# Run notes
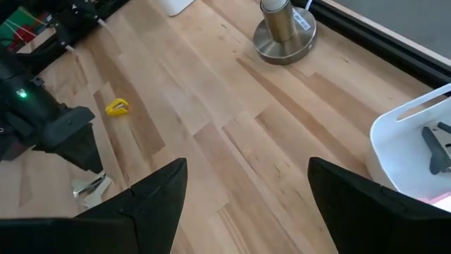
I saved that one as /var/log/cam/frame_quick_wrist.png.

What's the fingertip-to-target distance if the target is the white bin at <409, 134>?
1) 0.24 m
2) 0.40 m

1) 0.24 m

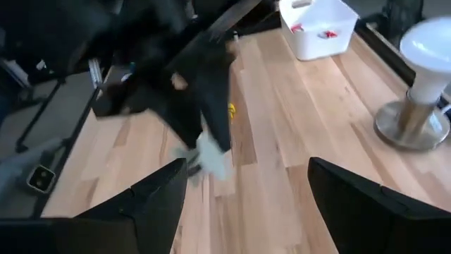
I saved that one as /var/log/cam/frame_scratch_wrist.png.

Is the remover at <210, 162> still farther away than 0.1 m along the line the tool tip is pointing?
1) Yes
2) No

2) No

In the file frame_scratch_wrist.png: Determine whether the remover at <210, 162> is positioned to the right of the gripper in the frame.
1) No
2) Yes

1) No

